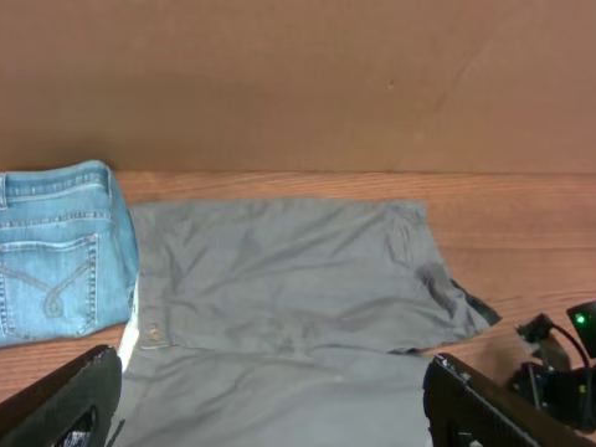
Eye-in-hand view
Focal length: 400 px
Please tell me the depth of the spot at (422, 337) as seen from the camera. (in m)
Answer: About 0.635 m.
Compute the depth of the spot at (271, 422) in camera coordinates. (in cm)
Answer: Approximately 53.0 cm.
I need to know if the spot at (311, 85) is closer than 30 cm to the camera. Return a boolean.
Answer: False
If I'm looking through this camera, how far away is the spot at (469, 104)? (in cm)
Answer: It's 64.0 cm away.
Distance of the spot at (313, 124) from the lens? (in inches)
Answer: The camera is 24.8 in from the spot at (313, 124).
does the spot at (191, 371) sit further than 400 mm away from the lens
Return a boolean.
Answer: True
